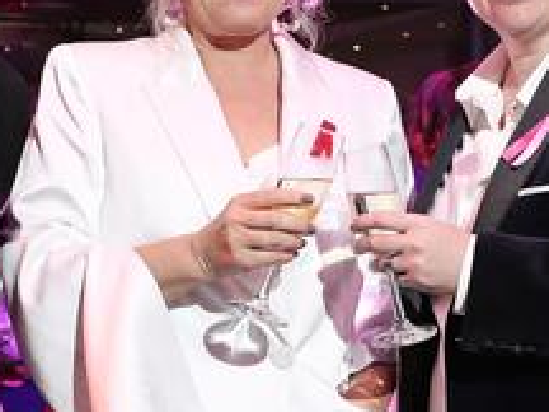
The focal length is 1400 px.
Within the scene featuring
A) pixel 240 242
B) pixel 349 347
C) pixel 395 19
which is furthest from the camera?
pixel 395 19

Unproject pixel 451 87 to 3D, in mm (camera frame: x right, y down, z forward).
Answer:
(295, -198, 2355)

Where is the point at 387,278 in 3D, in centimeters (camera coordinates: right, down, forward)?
(14, 9, 176)

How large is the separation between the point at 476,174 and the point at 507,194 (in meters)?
0.15

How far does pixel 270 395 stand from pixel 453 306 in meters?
0.29

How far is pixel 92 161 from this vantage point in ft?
6.23

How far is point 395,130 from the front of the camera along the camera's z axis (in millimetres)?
2091

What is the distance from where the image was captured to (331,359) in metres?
1.95

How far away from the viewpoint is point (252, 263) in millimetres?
1656

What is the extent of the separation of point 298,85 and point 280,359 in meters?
0.40

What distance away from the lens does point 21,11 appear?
493 inches

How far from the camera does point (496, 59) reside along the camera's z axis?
2.13 m

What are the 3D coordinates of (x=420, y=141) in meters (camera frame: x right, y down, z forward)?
(0.26, -0.12, 2.55)

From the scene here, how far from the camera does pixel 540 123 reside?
73.7 inches

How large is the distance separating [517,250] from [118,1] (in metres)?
10.9

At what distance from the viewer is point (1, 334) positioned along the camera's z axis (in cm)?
229

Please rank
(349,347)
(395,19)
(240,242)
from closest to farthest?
(240,242) < (349,347) < (395,19)

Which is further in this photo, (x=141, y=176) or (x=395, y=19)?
(x=395, y=19)

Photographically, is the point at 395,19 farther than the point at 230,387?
Yes

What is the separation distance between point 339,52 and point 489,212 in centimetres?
1159

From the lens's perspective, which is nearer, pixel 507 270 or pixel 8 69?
pixel 507 270

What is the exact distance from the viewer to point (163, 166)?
1.90 metres

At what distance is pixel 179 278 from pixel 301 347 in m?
0.25
